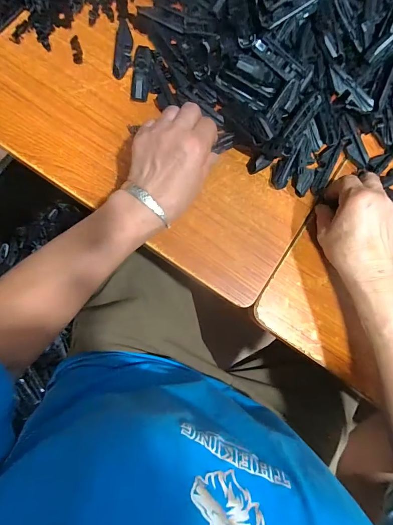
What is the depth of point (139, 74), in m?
0.387
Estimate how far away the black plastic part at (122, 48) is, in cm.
39.4
